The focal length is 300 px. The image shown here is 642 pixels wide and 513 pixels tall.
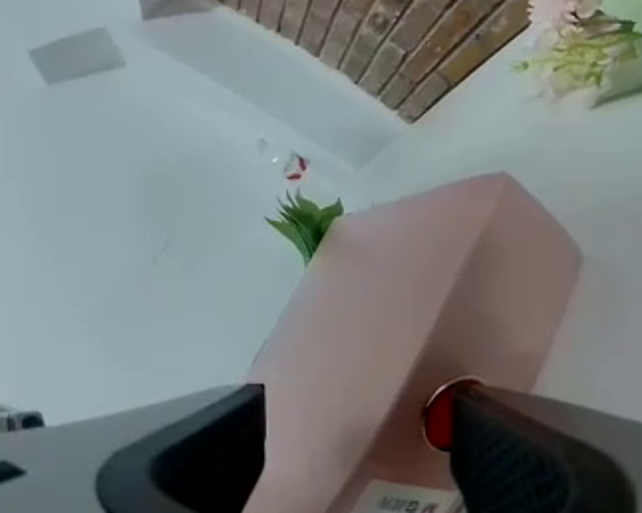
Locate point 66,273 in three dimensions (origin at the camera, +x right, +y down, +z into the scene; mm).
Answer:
(-583, 44, 590)

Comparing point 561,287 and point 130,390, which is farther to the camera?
point 130,390

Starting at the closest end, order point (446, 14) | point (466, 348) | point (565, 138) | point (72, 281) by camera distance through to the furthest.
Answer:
point (466, 348) < point (565, 138) < point (446, 14) < point (72, 281)

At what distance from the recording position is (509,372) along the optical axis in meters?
0.098

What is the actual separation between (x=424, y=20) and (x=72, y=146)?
853 mm

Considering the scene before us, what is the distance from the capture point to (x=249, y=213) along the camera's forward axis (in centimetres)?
71.0

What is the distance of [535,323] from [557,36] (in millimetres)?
169

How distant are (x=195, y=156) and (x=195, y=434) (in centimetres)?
75.3

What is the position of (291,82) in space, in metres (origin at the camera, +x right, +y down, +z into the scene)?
(-0.077, -0.414, 0.658)

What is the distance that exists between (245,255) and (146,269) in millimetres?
229

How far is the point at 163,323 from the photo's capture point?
0.634 m

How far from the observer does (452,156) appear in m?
0.273

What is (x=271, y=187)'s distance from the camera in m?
0.728

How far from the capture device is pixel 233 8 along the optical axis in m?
0.614

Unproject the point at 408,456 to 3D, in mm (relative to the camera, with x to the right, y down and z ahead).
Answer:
(30, 71, 93)

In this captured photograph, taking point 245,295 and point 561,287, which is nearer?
point 561,287

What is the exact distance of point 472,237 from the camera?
95mm

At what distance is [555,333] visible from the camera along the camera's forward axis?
0.103 meters

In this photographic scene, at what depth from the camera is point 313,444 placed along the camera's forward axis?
114 millimetres

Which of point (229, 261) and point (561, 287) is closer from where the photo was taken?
point (561, 287)

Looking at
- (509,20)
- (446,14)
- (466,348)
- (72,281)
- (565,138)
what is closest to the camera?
(466,348)

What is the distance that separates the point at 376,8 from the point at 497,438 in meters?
0.669

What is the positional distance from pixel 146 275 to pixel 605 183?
755 mm
